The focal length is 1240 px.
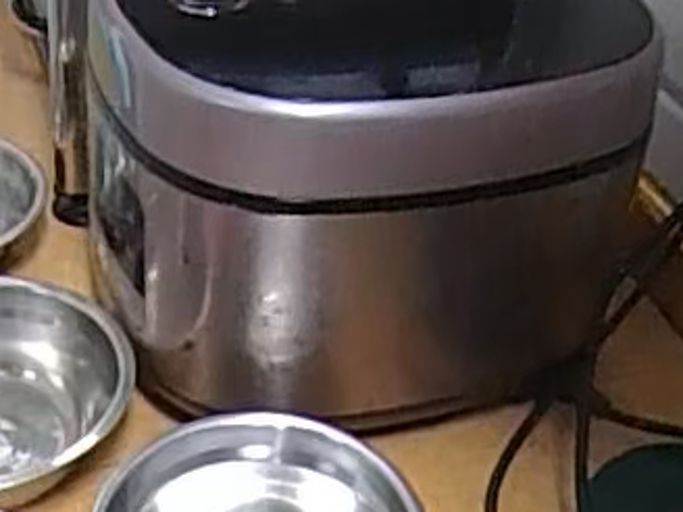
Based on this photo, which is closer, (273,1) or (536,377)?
(536,377)

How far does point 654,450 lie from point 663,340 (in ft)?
0.29

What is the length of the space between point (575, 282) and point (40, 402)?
304 mm

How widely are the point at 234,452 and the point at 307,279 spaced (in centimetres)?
9.4

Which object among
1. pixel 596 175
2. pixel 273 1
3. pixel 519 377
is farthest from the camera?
pixel 273 1

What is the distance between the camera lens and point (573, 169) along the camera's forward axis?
2.047ft

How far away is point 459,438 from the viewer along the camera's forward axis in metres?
0.71

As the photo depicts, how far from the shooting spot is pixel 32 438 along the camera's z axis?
27.15 inches

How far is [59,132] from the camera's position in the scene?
0.98 metres

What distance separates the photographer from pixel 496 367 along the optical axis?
700 mm

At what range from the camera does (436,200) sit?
585mm

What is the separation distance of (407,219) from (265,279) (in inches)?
3.00

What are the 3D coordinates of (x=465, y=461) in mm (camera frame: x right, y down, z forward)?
(69, 114, 698)

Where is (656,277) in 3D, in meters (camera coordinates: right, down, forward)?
(0.193, 0.013, 0.762)

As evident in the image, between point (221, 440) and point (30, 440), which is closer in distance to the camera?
point (221, 440)

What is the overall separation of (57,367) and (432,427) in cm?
21.5

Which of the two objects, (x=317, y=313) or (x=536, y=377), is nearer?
(x=317, y=313)

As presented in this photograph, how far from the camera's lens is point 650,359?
0.76m

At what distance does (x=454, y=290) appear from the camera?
643 mm

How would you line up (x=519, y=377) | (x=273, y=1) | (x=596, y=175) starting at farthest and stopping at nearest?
(x=273, y=1), (x=519, y=377), (x=596, y=175)

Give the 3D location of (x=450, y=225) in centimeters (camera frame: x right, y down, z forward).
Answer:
(5.3, -1.5, 60.4)

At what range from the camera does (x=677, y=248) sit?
0.74 m

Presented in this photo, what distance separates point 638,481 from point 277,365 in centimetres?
20.7
